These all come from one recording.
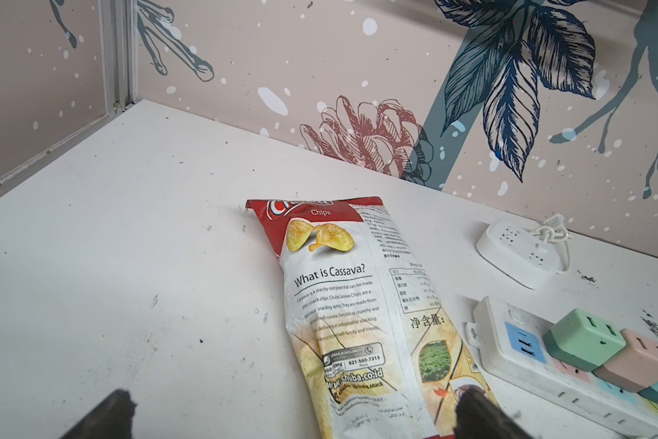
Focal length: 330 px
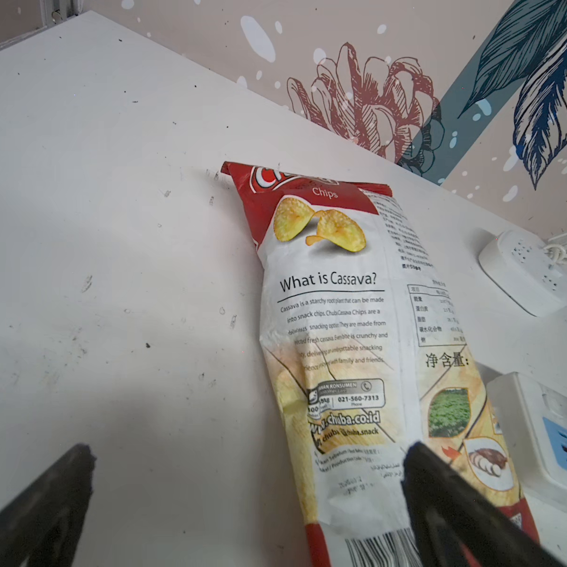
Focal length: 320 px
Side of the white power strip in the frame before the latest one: right.
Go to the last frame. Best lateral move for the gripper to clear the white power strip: left.
